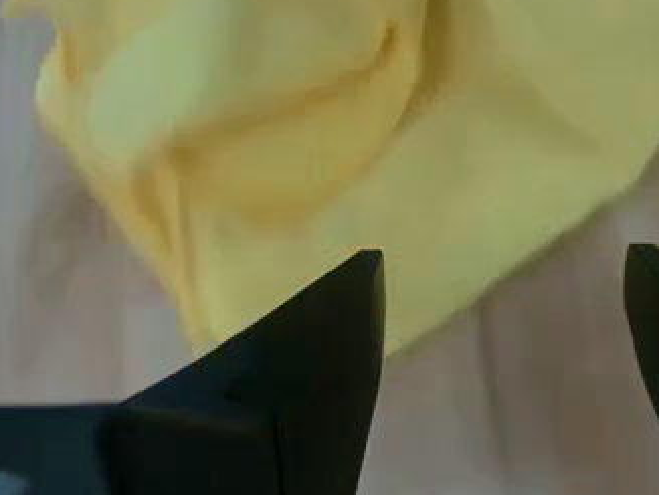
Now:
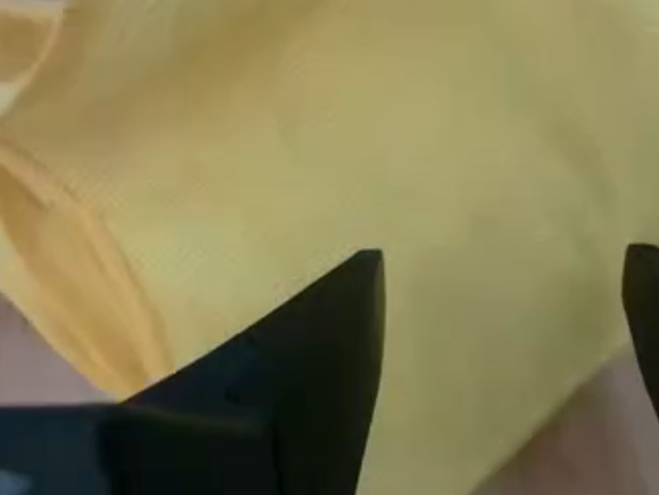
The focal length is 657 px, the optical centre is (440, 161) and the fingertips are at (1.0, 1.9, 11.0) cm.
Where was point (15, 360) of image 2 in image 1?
[92, 268]
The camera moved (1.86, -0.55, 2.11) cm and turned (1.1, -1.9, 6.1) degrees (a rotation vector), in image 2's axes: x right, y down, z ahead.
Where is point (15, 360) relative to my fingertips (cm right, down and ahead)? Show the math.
In image 1: (92, 268)
Lens distortion: small
Corrected for the turn = (92, 268) rotated by (-1.1, 1.9, -6.1) degrees = (132, 314)
Shift in x = 132 − 15 = 117 px
Pixels from centre = 132 − 440 = -308 px
Depth = (focal length × move right − pixels from centre × move ahead) ÷ shift = (657 × 1.86 − (-308) × 2.11) ÷ 117 = (1222.02 − (-649.88)) ÷ 117 = 1871.9 ÷ 117 = 16.0 cm
Right of the camera ≈ -10.5 cm
Down from the camera ≈ 4.9 cm
From the fingertips = (right, down, depth) − fingertips = (-10.5, 4.9, 16.0) − (1.0, 1.9, 11.0) = (-11.5, 3.0, 5.0) cm
Between the fingers? no
